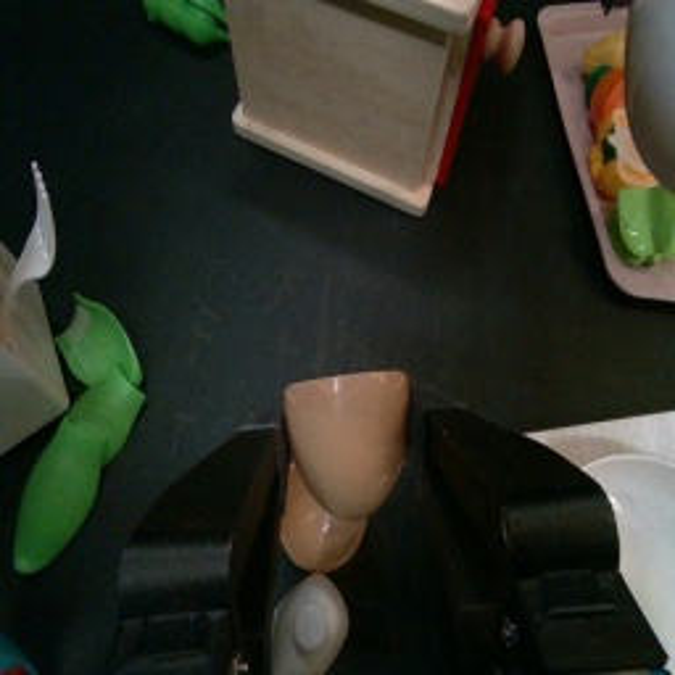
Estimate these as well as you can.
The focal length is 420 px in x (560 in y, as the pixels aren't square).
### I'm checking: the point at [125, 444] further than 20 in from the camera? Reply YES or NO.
NO.

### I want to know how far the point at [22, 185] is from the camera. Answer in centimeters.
Approximately 28.1 cm.

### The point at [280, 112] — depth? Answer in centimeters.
Approximately 27.4 cm.

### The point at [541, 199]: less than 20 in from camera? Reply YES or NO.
YES.

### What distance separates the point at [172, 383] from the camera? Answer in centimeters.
Approximately 23.5 cm.

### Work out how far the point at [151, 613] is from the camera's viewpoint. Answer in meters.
Approximately 0.069 m.

